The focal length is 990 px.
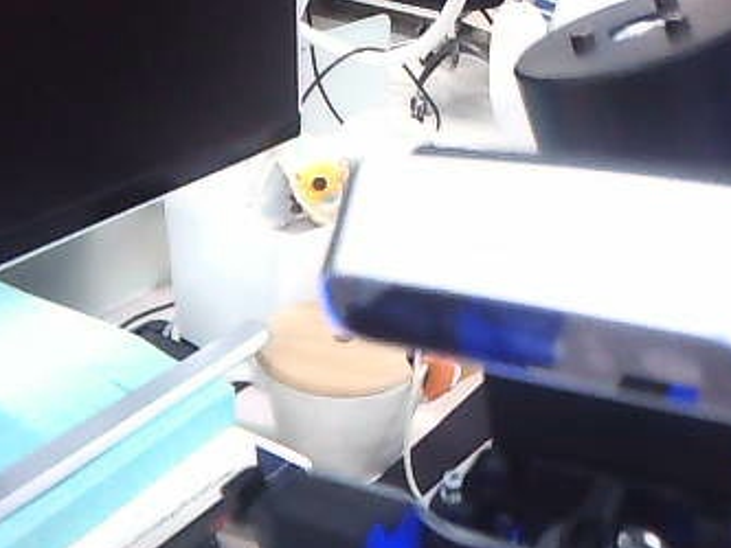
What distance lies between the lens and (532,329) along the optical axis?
5.47 inches

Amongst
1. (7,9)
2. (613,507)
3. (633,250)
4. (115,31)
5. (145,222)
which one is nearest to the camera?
(633,250)

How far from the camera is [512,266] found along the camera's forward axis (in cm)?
13.7

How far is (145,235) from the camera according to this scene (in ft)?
2.530

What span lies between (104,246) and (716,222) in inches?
25.99

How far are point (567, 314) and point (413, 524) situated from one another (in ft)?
0.225

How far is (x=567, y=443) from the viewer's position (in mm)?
193

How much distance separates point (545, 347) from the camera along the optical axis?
0.464ft

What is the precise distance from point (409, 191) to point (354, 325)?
2.4cm

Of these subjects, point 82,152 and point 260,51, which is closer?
point 82,152

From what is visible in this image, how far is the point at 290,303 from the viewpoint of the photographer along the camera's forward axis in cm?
63.9

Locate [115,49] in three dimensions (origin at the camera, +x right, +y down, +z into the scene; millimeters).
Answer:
(-114, -103, 476)

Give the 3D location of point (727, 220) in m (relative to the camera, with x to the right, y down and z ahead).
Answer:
(0.048, -0.007, 0.129)

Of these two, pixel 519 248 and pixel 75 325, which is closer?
pixel 519 248

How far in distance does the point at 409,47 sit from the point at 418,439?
0.324 m

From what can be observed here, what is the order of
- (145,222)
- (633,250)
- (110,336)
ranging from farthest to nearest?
(145,222) > (110,336) > (633,250)

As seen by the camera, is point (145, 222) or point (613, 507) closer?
point (613, 507)

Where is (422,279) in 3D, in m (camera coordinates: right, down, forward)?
(0.008, 0.001, 0.141)

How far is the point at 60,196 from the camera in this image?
47.4cm

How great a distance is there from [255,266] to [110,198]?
15.7 cm

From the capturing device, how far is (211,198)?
0.662 meters

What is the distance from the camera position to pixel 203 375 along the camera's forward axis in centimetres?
51.7
